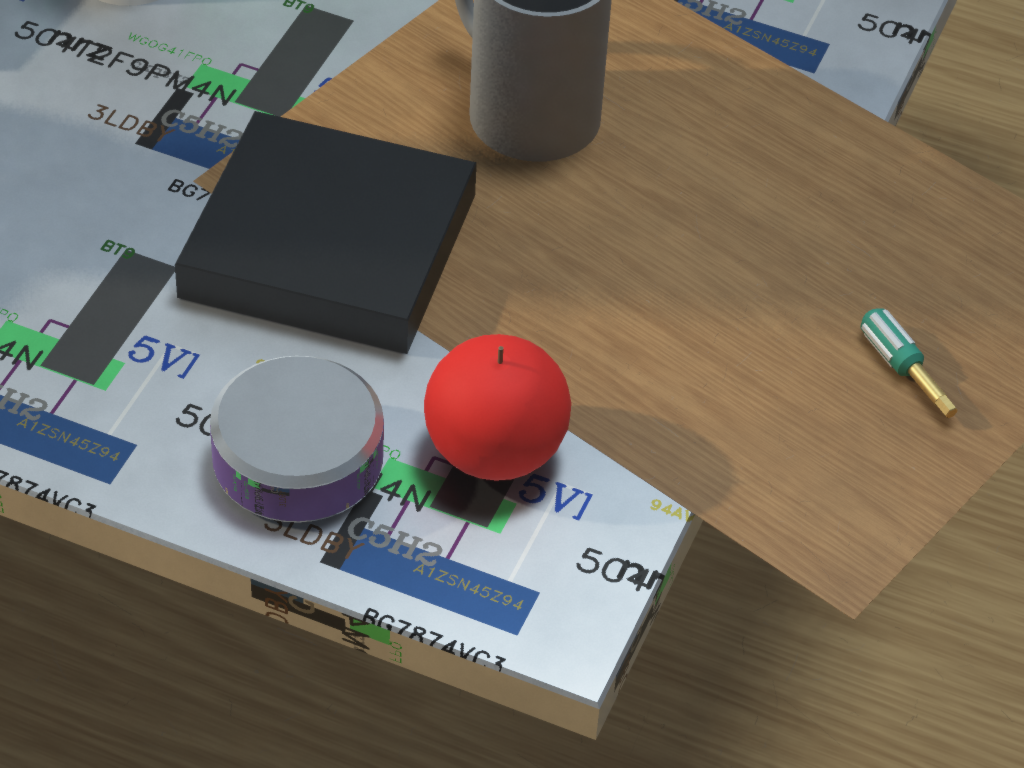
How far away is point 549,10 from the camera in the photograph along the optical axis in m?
1.51

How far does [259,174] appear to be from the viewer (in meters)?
1.45

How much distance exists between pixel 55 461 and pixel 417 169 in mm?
257

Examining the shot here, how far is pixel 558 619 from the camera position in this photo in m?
1.29

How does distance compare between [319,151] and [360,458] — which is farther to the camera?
[319,151]

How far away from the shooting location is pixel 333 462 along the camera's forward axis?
1308 mm

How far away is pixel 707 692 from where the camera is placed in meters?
2.00

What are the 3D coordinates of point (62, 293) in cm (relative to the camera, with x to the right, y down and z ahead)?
(-23.6, -4.7, 142.1)

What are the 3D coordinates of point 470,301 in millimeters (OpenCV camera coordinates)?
(-22, -43, 1429)

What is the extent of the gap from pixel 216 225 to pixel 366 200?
0.08 m

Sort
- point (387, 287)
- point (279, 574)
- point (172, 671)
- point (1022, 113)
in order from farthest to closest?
point (1022, 113) > point (172, 671) > point (387, 287) > point (279, 574)

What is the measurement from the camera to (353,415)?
132.8 cm

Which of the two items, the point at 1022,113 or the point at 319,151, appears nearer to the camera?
the point at 319,151

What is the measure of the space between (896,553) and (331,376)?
0.29 meters

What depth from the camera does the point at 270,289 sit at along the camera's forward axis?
1395mm

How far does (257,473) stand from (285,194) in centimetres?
19.7

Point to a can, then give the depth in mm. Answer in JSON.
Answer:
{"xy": [297, 438], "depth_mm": 1317}

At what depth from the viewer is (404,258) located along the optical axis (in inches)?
55.53
